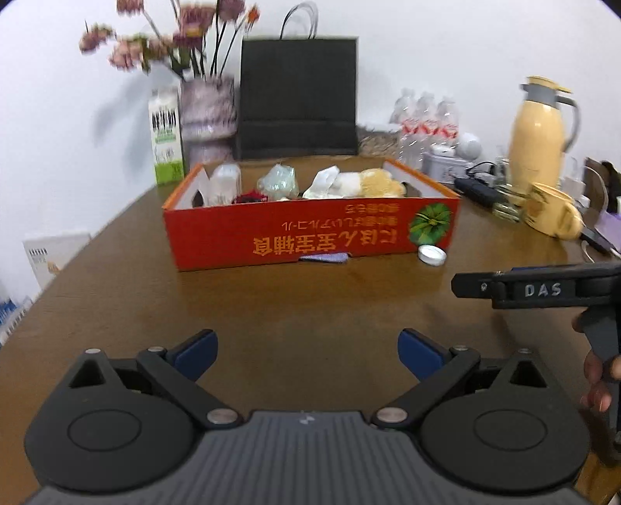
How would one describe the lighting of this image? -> Bright and fairly even.
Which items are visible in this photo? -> A table holds a red box of small items, a vase of flowers, a black paper bag, a carton, plastic bottles, a yellow jug and a yellow mug, with gripper parts and a hand holding a device in the foreground.
How far away does the wooden table @ (116,280) sit from the point where this was shot? Reply in plain English. -> 0.278 m.
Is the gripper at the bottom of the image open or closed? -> The gripper is open.
So which is further, the spot at (307,25) or the spot at (497,355)? Reply in plain English. -> The more distant is the spot at (307,25).
